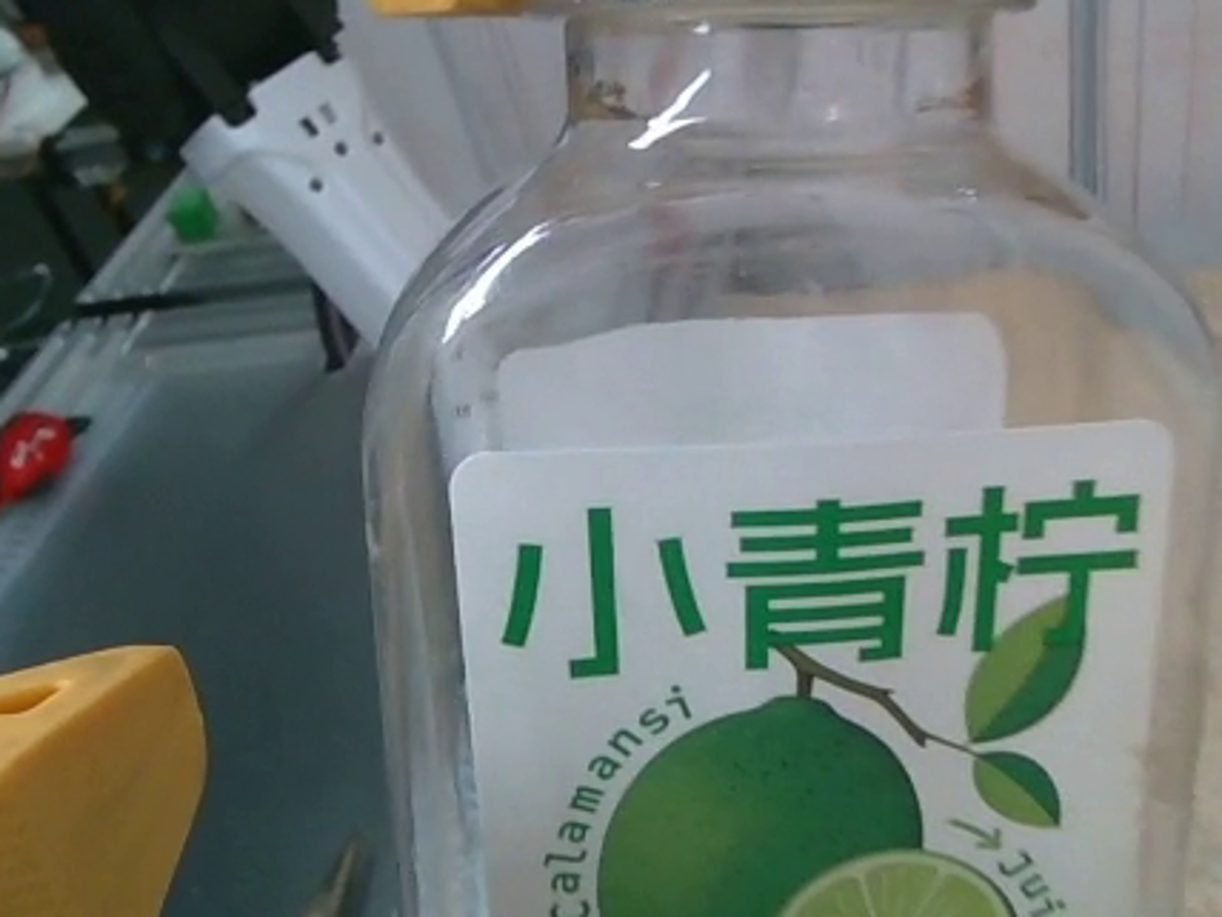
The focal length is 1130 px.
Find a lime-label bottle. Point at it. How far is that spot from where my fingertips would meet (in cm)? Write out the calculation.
Where the fingertips would meet: pixel (729, 701), depth ~ 9.4 cm
Lime-label bottle: pixel (795, 424), depth ~ 7.8 cm
Ahead = object depth - fingertip depth = 7.8 - 9.4 = -1.6 cm
Right of the fingertips ~ 0.4 cm
Down from the fingertips ~ -2.5 cm
Straight-line distance = sqrt(ahead**2 + right**2 + down**2) = sqrt((-1.6)**2 + 0.4**2 + (-2.5)**2) = 3.0 cm
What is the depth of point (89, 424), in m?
0.84
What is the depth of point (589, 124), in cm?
8.5
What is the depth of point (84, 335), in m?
0.93
